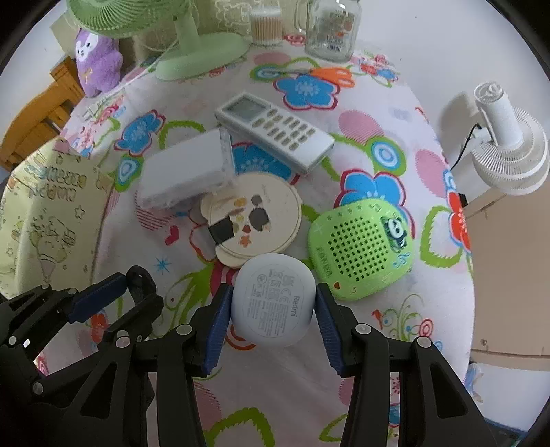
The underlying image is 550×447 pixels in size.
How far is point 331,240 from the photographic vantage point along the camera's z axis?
0.15m

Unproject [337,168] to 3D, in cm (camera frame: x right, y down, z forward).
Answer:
(5.9, -6.1, 18.1)

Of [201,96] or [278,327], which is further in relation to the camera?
[201,96]

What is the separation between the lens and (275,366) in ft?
0.45

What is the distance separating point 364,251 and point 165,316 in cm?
16.8

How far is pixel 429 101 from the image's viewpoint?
0.22 m

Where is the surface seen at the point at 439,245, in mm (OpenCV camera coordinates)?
(159, 9, 157)

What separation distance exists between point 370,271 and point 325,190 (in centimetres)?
7.7

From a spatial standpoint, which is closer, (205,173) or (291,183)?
(205,173)

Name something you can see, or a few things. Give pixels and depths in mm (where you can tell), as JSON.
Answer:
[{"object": "clear plastic box", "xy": [187, 172]}, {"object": "white remote", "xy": [275, 132], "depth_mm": 172}, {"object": "white Redmi earbud case", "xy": [273, 302], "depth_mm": 103}, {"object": "white fan", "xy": [504, 148]}, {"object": "green panda speaker", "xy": [361, 244], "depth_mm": 155}]

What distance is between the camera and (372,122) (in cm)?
19.9

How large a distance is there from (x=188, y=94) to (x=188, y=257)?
224mm

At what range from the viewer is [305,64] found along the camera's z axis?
0.24 meters

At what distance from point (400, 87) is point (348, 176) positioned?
226 millimetres

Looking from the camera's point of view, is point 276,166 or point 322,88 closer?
point 276,166

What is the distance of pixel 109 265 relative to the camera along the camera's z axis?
16.2 cm

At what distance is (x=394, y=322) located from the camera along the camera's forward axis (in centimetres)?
14.1

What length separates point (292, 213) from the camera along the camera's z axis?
0.16 m
